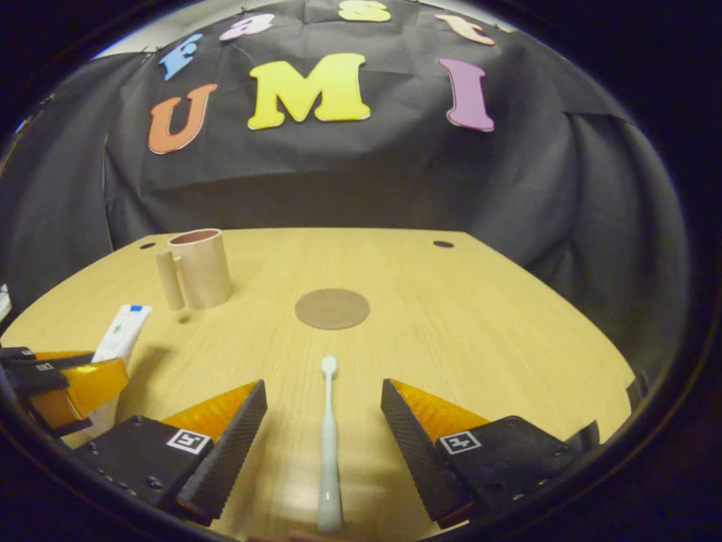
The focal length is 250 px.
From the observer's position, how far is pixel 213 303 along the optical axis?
28.2 centimetres

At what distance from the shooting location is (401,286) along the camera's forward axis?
37.3 centimetres

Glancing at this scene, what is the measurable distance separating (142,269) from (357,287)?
1.655ft

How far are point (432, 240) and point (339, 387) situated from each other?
55.5 cm

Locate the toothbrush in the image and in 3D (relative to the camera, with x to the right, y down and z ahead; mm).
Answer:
(329,444), at (-17, 137, 125)

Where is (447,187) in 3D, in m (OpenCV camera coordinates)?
(0.251, -0.268, 0.619)

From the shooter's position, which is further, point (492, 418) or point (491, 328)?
point (491, 328)

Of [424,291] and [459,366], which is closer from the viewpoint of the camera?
[459,366]

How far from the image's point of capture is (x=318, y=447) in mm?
126

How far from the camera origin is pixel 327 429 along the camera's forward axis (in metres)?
0.138

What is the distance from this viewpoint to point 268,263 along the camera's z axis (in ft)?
1.447

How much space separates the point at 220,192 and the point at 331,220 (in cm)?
37.1

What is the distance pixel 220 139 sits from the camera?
549 millimetres

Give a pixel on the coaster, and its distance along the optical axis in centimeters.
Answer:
(332, 309), 30.0 centimeters

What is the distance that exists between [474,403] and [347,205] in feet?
2.025

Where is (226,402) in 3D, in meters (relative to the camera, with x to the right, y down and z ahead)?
(-0.073, 0.085, 0.101)

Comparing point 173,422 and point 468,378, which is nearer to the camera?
point 173,422

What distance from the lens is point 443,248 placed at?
1.925ft

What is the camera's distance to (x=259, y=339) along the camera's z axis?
0.767ft
